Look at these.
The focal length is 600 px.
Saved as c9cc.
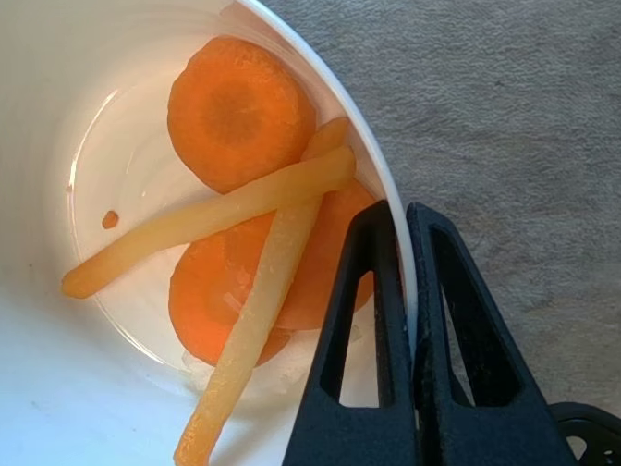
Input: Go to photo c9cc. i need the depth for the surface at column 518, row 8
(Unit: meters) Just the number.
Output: 0.683
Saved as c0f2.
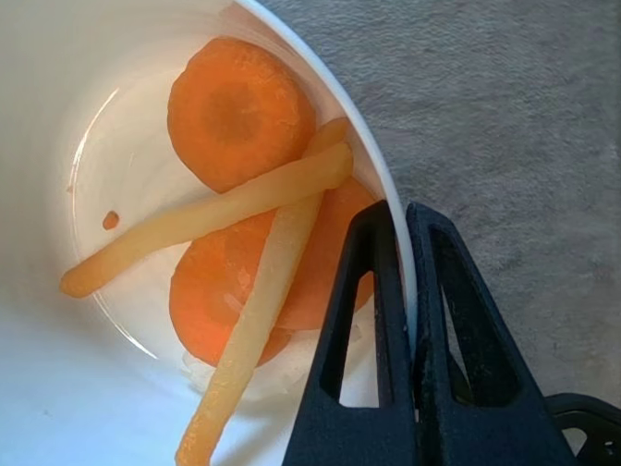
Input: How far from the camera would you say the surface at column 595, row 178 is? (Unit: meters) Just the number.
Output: 0.708
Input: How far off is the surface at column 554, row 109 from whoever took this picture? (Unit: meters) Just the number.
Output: 0.697
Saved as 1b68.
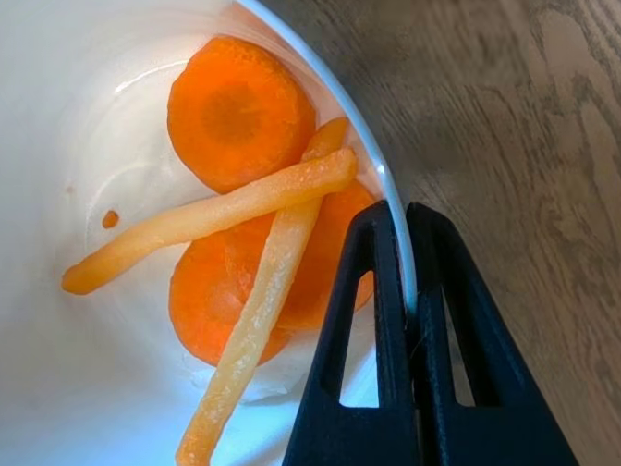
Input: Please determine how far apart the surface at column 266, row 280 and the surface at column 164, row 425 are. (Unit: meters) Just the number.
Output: 0.057
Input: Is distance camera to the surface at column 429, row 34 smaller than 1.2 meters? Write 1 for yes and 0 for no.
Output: 1
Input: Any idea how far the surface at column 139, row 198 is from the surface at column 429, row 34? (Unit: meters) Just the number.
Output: 0.484
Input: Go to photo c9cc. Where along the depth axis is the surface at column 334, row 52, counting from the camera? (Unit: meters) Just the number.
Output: 0.747
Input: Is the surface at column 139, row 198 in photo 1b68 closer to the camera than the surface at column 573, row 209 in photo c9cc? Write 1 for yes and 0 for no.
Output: 1
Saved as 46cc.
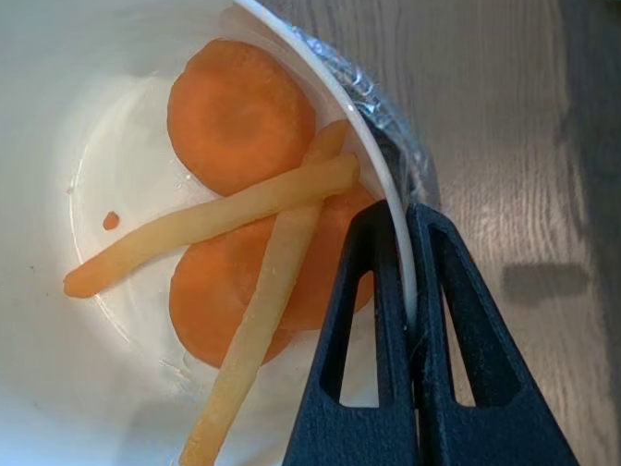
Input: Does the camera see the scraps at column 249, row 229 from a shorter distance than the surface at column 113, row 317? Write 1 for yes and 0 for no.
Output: 1
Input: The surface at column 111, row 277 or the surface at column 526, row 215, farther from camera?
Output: surface at column 526, row 215
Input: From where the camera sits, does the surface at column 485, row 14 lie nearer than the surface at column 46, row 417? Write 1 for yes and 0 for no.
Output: 0
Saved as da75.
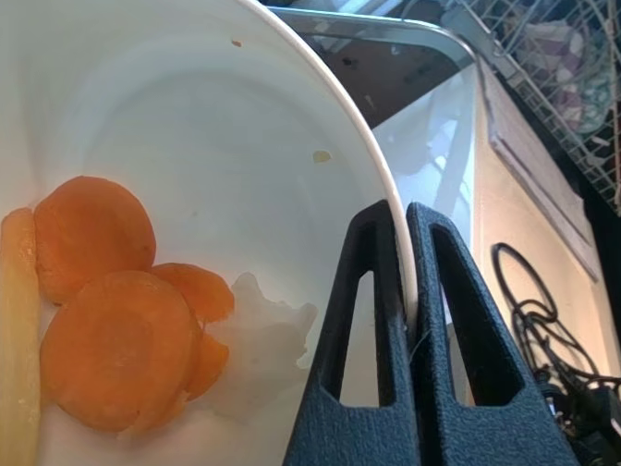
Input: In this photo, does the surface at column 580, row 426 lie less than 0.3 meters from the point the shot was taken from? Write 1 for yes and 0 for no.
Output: 0
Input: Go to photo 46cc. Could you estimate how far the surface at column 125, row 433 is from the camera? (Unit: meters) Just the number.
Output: 0.157
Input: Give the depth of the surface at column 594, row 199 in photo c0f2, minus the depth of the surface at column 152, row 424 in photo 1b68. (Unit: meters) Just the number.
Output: 0.553
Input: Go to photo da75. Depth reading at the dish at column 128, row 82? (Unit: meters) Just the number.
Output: 0.185
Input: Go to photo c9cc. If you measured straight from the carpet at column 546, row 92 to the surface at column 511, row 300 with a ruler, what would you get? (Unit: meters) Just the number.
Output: 0.270
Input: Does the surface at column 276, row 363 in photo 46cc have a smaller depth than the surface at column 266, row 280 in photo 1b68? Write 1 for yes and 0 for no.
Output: 0
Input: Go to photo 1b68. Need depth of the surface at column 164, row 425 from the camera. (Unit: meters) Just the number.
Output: 0.162
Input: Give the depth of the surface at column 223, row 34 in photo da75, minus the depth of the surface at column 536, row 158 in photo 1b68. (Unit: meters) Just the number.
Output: -0.436
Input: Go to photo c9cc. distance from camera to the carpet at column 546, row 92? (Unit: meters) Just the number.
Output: 0.698
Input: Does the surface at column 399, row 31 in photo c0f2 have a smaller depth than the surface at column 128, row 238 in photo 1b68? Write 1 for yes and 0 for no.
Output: 0
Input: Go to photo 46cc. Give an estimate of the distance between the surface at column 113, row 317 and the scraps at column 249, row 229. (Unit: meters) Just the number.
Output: 0.056
